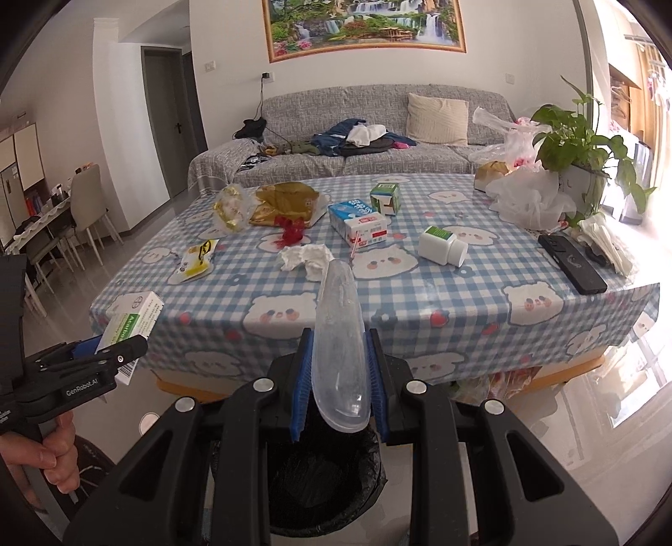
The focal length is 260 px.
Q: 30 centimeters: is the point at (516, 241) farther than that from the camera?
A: Yes
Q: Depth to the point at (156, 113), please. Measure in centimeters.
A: Approx. 223 centimeters
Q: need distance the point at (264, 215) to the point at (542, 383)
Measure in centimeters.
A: Approx. 77 centimeters
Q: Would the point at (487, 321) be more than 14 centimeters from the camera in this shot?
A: Yes
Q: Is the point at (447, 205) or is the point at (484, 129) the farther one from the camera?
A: The point at (484, 129)
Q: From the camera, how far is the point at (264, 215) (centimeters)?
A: Approx. 55 centimeters
